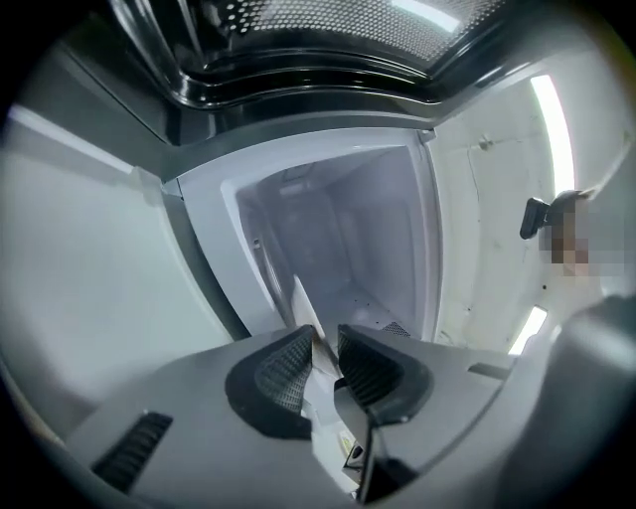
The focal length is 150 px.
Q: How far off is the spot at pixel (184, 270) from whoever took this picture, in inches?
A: 3.5 inches
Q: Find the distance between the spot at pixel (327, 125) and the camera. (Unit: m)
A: 0.082 meters
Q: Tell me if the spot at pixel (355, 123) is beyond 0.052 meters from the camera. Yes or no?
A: Yes
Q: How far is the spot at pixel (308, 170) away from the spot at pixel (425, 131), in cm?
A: 19.0 centimeters
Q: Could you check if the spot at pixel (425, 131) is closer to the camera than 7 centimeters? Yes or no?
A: No
